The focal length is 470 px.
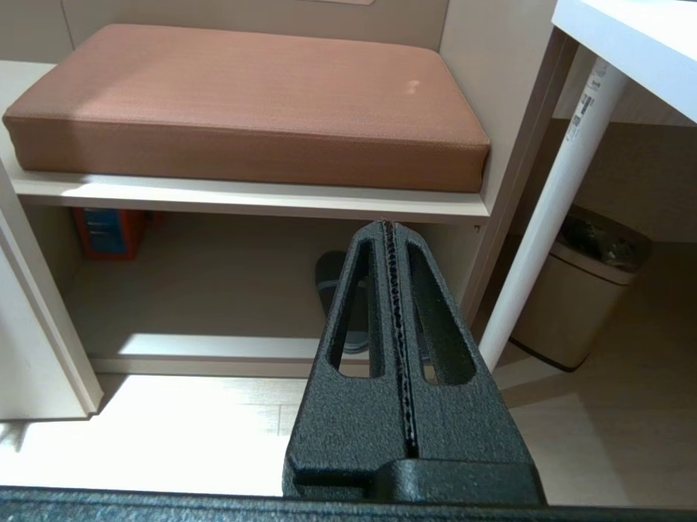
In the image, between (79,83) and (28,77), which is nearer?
(79,83)

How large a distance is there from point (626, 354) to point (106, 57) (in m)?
1.187

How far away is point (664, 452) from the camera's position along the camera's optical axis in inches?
34.53

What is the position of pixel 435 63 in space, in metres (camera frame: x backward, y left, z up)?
(-0.885, -0.165, 0.374)

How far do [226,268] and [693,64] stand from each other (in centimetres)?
89.5

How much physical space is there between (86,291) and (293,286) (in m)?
0.430

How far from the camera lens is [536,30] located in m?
0.548

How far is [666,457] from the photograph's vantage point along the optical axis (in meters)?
0.873

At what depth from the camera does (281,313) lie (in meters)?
0.968

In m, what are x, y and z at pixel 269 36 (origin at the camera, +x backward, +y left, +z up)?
(-0.921, 0.156, 0.445)

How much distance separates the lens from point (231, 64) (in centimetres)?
79.2

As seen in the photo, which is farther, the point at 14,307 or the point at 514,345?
the point at 514,345

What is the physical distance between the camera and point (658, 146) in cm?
121.1

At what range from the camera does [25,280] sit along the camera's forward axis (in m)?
0.614

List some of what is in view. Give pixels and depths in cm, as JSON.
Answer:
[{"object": "bin", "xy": [579, 297], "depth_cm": 87.0}]

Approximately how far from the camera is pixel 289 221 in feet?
3.845

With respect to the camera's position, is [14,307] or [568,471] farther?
[568,471]

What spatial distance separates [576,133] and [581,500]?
25.08 inches
